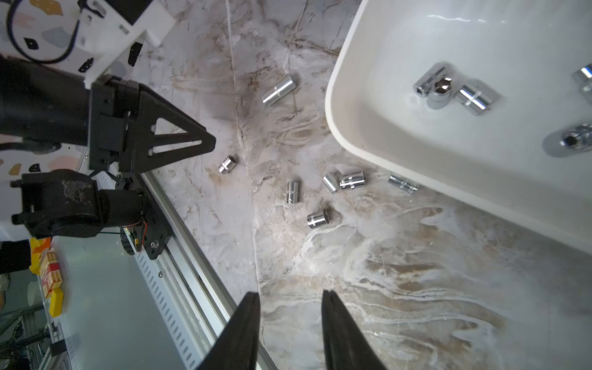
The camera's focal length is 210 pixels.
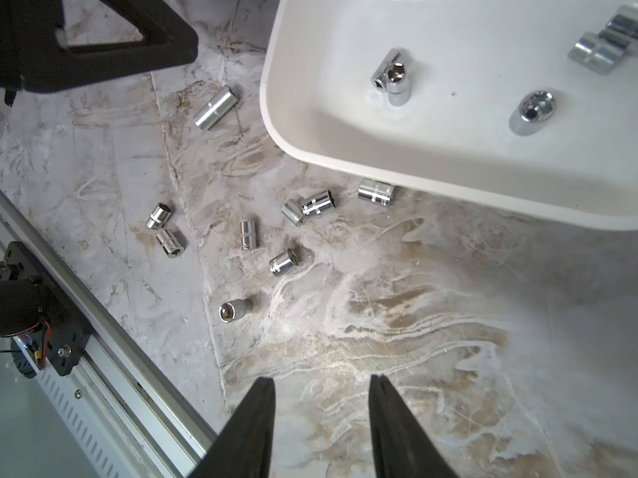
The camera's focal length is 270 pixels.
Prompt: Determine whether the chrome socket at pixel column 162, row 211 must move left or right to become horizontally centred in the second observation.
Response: Right.

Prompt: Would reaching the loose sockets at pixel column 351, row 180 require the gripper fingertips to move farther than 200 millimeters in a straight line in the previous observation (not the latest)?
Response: No.

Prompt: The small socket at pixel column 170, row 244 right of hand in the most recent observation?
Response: No.

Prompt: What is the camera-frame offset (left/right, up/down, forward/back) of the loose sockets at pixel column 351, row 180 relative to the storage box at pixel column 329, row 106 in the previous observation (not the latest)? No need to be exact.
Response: 30 millimeters to the right, 59 millimeters down, 37 millimeters forward.

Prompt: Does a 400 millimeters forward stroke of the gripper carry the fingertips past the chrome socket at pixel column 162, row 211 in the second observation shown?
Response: Yes.

